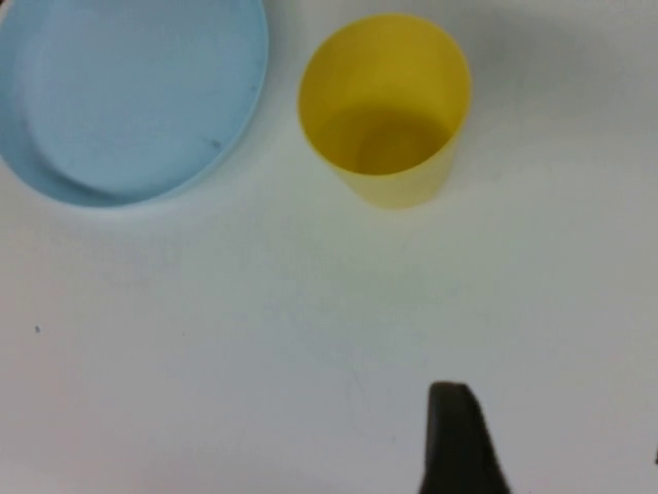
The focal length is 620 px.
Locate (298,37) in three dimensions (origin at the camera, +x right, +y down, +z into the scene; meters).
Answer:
(-0.014, -0.133, 0.384)

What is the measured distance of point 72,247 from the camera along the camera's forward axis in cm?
39.0

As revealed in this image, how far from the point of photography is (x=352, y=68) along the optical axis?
309 mm

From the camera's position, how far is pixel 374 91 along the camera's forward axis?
33.1 centimetres

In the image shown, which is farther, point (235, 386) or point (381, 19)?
point (235, 386)

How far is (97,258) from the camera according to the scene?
0.385 m

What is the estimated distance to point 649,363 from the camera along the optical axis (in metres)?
0.310

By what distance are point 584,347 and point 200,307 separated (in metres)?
0.210

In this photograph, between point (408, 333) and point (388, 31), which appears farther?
point (408, 333)

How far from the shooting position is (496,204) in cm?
34.0

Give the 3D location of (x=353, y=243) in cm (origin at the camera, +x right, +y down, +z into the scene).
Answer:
(1.8, -0.6, 35.3)

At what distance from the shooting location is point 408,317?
1.111 feet

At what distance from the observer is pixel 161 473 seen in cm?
35.0

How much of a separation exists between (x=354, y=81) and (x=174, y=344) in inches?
7.09

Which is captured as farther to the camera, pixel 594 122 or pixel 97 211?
pixel 97 211

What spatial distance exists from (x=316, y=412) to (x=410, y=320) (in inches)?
2.82

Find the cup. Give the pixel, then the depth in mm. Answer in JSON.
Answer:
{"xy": [386, 103], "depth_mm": 341}

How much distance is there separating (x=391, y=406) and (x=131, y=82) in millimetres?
259
